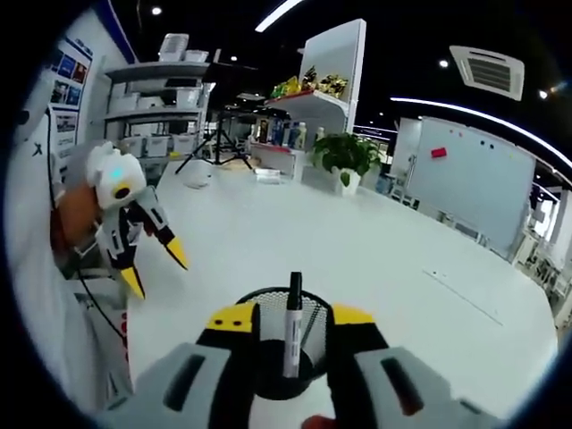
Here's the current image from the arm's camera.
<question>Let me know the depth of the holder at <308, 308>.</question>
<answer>~5.9 inches</answer>
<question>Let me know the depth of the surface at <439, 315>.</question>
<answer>~9.1 inches</answer>
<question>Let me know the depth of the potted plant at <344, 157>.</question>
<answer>~32.0 inches</answer>
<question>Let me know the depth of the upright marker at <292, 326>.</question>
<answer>~4.1 inches</answer>
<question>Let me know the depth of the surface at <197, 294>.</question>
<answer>~9.2 inches</answer>
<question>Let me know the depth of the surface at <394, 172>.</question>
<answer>~174.5 inches</answer>
